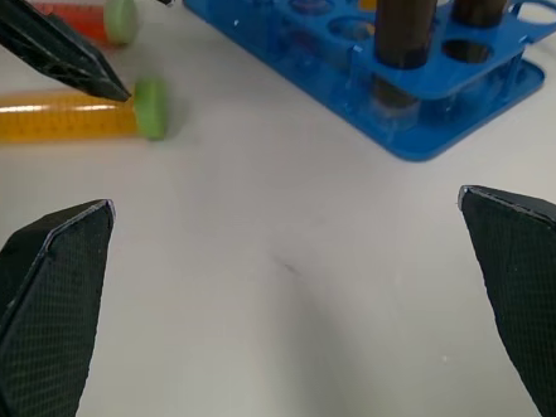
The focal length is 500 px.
In terms of depth, which comes first from the camera: point (x=24, y=22) or point (x=82, y=256)? -> point (x=82, y=256)
Point (x=194, y=372) — depth? -> 18.0 cm
distance point (x=356, y=72) and point (x=24, y=22) -> 16.3 cm
camera to point (x=75, y=324) distance pls -> 7.6 cm
Which object has the greater depth, point (x=105, y=232) or point (x=356, y=72)? -> point (x=356, y=72)
